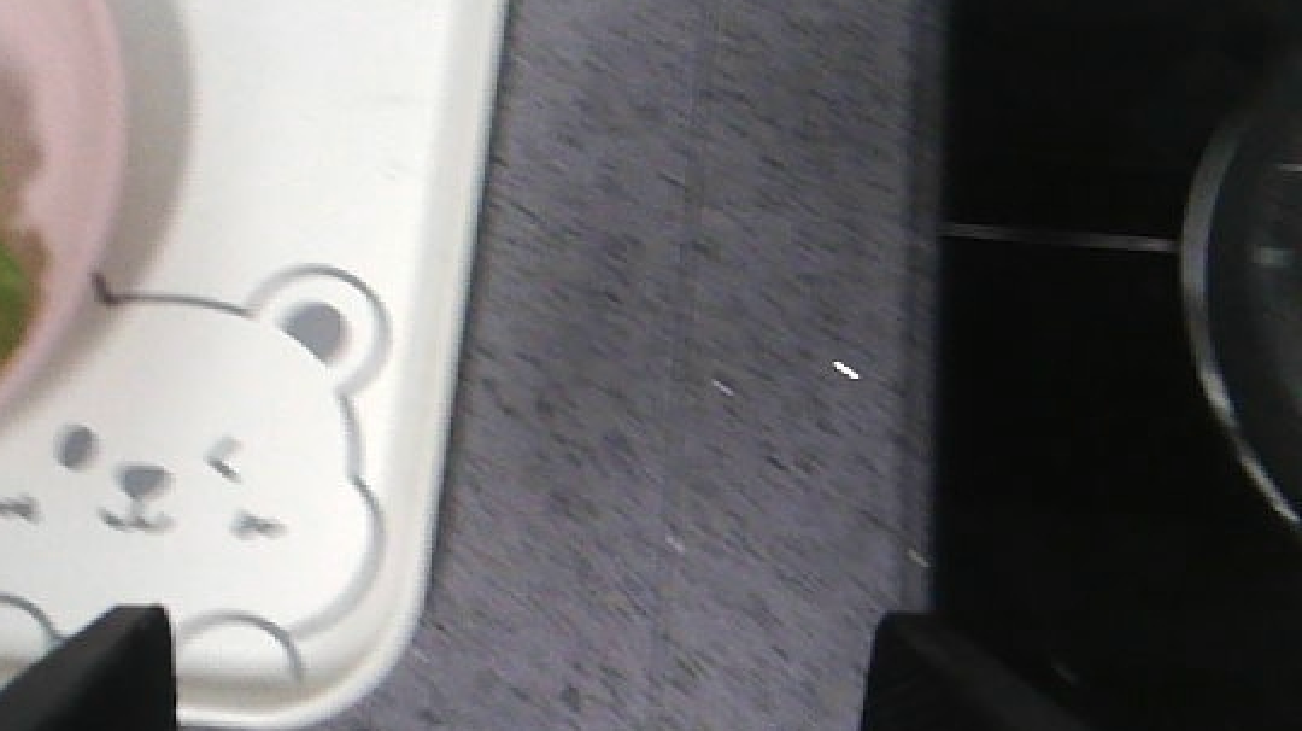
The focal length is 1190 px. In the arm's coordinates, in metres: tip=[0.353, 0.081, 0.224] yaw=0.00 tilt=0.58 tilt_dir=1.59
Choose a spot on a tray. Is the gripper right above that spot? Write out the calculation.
Tray: pixel (223, 459)
Where the gripper would land: (523, 674)
Gap right in the picture ≈ -0.073 m
Gap up in the picture ≈ 0.049 m
Picture right, in the arm's axes = (cos(yaw), sin(yaw)) = (cos(0.00), sin(0.00)) = (1.000, 0.000)
Picture up, in the arm's axes = (-sin(yaw), cos(yaw)) = (0.000, 1.000)
Move = gap right × picture right + gap up × picture up = -0.073 × (1.000, 0.000) + 0.049 × (0.000, 1.000) = (-0.073, 0.049) m
New position = tip + move = (0.353, 0.081) + (-0.073, 0.049) = (0.280, 0.130) m
Distance to move = √((-0.073)² + 0.049²) = 0.088 m
Lined up (within 0.02 m)? 0.088 ≥ 0.02, so no
